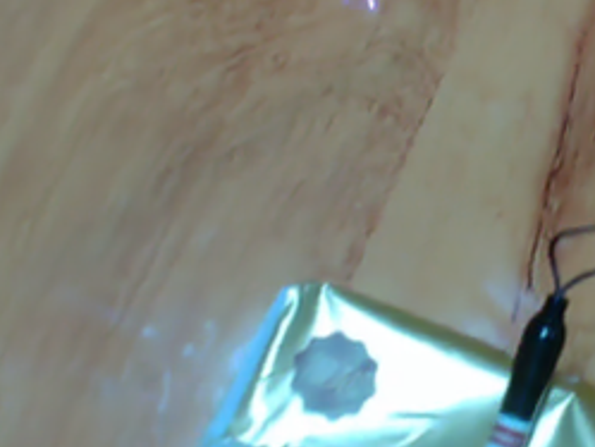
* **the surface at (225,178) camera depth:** 31.1 centimeters
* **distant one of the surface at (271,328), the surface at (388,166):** the surface at (388,166)
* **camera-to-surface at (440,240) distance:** 29.8 centimeters
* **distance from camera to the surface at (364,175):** 30.6 centimeters
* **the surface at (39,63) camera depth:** 32.9 centimeters
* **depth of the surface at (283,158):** 31.1 centimeters
